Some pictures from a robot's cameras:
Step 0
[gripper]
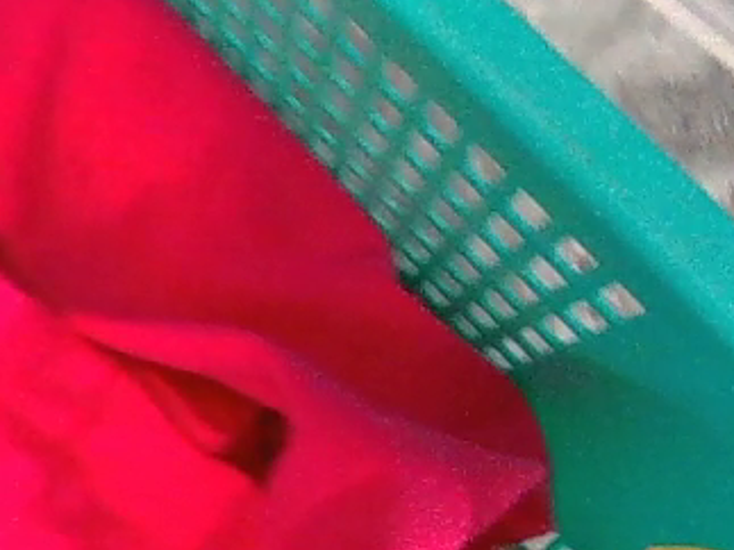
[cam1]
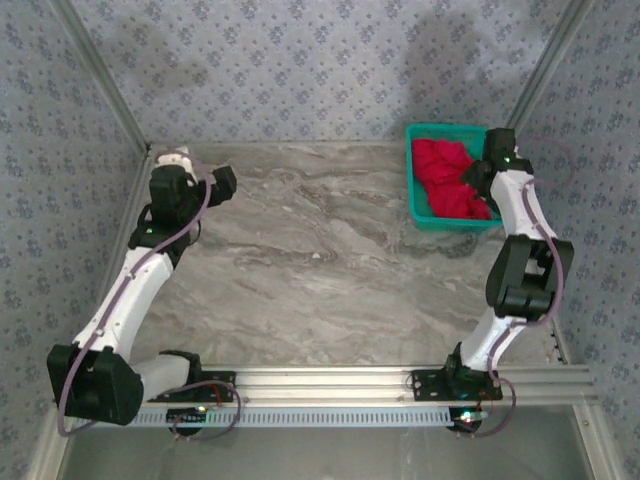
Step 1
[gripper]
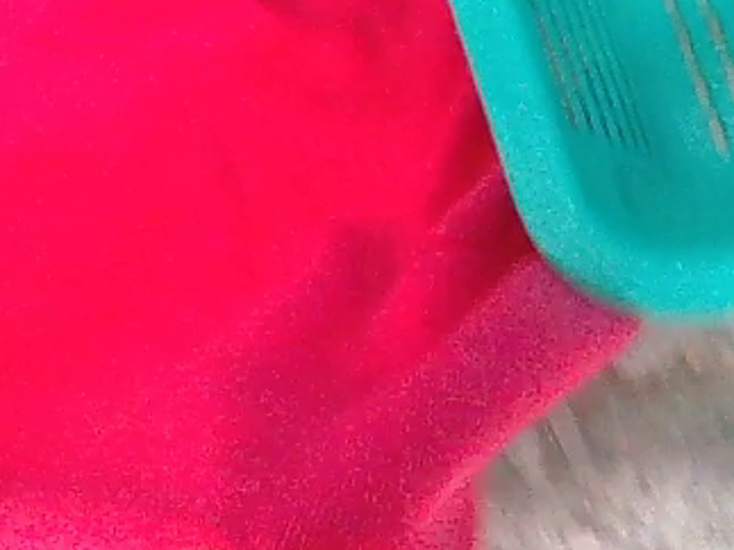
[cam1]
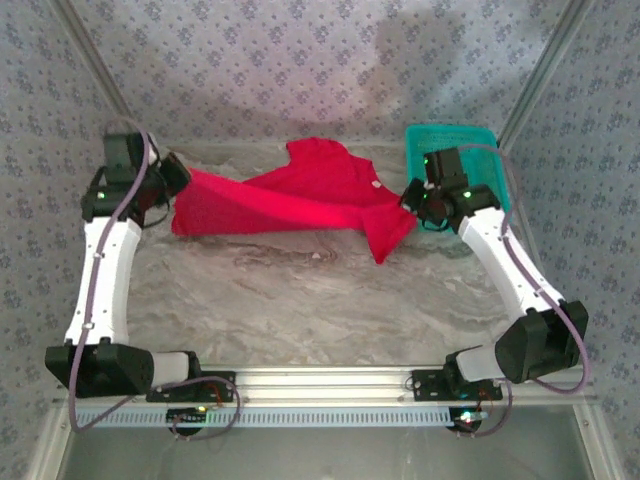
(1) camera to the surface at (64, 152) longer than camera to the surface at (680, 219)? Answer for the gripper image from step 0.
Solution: Yes
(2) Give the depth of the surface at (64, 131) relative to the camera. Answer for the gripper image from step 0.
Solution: ~186mm
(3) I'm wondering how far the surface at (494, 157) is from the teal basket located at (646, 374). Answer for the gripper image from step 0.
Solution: ~46mm
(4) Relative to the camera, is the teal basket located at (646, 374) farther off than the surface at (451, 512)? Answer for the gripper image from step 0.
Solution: Yes
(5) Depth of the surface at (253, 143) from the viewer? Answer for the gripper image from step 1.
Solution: ~332mm
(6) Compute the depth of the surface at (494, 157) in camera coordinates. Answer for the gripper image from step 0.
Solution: ~151mm
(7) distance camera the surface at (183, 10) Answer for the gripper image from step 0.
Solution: ~213mm
